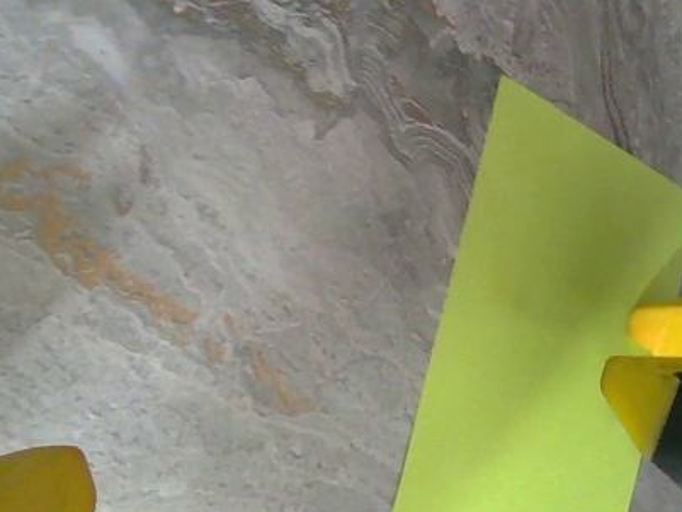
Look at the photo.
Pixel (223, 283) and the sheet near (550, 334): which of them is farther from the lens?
The sheet near (550, 334) is more distant.
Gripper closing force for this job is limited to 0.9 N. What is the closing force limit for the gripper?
0.9 N
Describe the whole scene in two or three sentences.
A camera looks down on a grey, marbled stone-like surface with swirling veins and some orange-tan streaks. A flat yellow-green sheet covers much of the right side. Yellow finger-like tips, probably the gripper's, poke in at the lower left and at the right edge.
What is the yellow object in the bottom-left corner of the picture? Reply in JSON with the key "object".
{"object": "rounded yellow tip, probably a gripper finger"}
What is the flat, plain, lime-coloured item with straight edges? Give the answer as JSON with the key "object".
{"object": "sheet, apparently of paper or card"}
